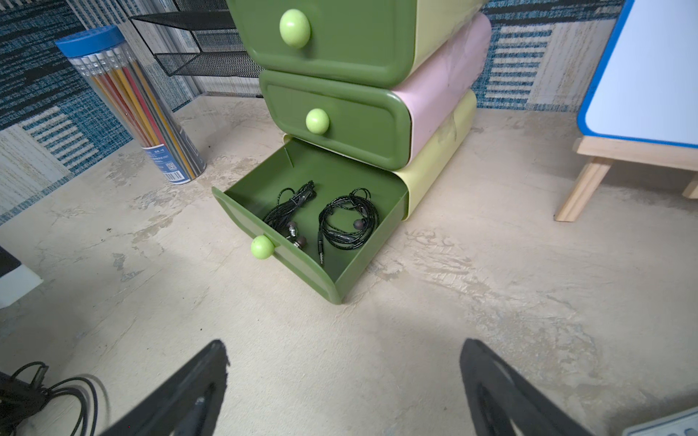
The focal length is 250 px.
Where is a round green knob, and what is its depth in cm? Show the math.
Position in the image: (294, 26)
Endpoints: (279, 28), (310, 28)
Size in the image = 310 - 279 = 31 px
Actual size: about 2.4 cm
Depth = focal length * actual size / size in the image = 250 * 2.4 / 31 = 19.4 cm
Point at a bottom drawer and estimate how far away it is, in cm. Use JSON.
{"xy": [301, 162], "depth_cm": 39.1}
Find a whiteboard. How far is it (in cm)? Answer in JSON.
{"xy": [631, 108], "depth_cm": 20.5}
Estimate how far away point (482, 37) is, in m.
0.267
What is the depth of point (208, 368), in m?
0.083
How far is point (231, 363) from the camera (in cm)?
23.0
